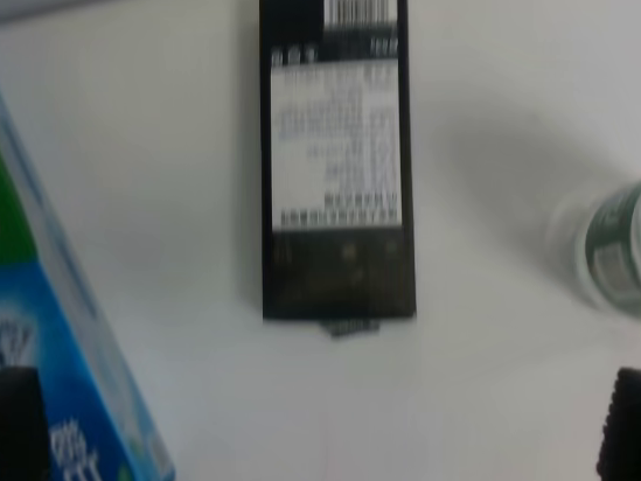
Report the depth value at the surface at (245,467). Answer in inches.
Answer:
12.9
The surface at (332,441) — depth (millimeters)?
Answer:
327
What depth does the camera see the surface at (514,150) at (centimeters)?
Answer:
33.9
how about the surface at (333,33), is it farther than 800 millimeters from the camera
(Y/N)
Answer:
N
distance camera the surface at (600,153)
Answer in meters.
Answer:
0.337
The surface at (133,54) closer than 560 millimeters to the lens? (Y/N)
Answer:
Y
